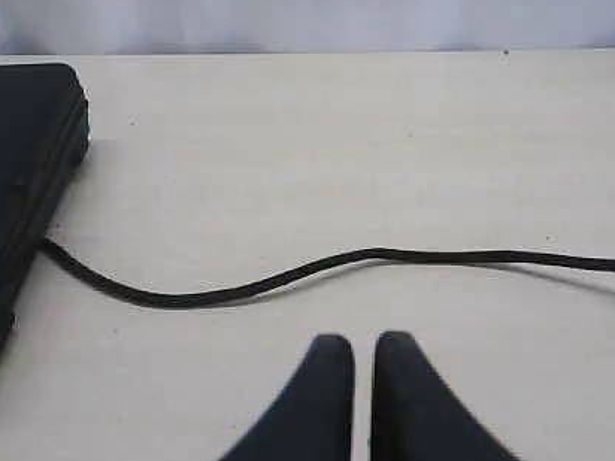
### What is the depth value of pixel <73, 160>?
[A] 13 cm
[B] 26 cm
[C] 7 cm
[D] 51 cm
[D]

### Based on this photo, what's the distance between pixel <317, 214> and pixel <300, 421>?
[A] 85 cm
[B] 19 cm
[C] 40 cm
[D] 182 cm
[C]

### Is pixel <317, 214> in front of pixel <41, 451>, as seen from the camera?
[A] Yes
[B] No
[B]

### Now find how far pixel <160, 164> is from pixel <423, 306>.
[A] 24 cm
[B] 37 cm
[C] 56 cm
[D] 16 cm
[A]

### Give the depth of pixel <94, 305> relative to the camera.
[A] 63 cm
[B] 138 cm
[C] 93 cm
[D] 42 cm
[D]

